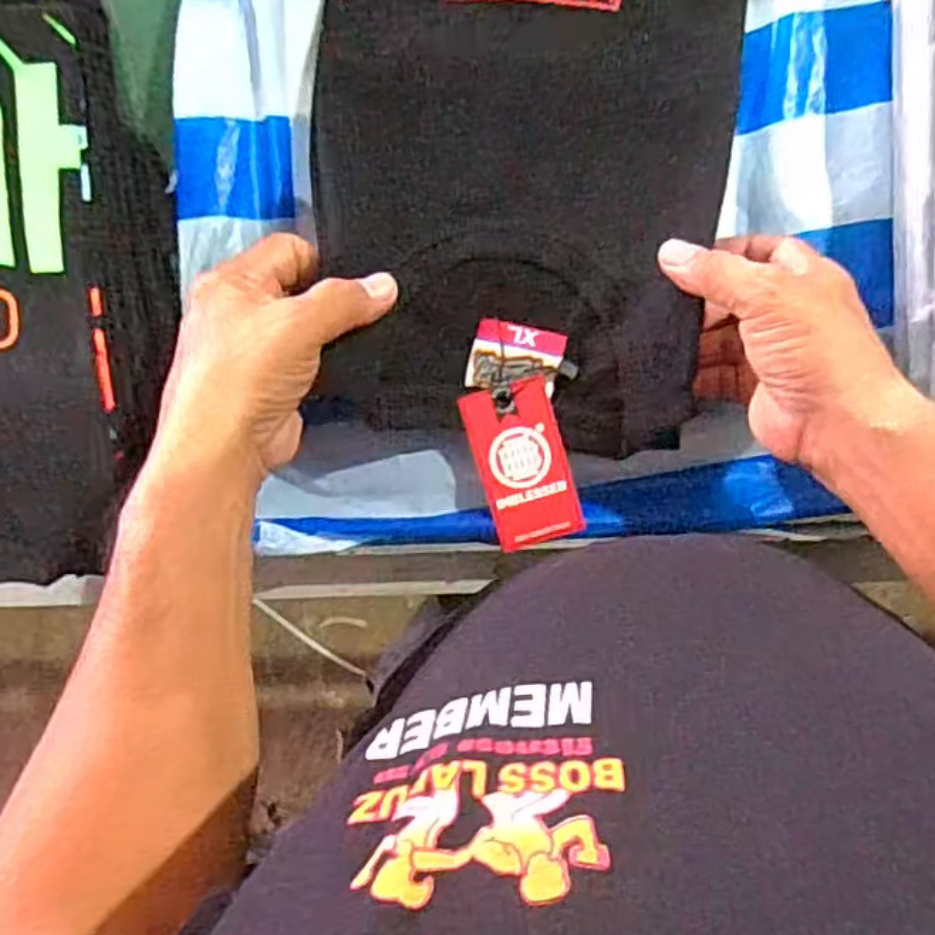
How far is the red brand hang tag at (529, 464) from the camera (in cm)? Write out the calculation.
Opposite edges: (489, 390), (536, 546)
Physical size ≈ 9.2 cm
Size in the image = √((536 − 489)² + (546 − 390)²) = 163 px
Focal length ≈ 810 px
Distance from the camera = focal length × physical size ÷ size in the image = 810 × 9.2 ÷ 163 = 45.7 cm
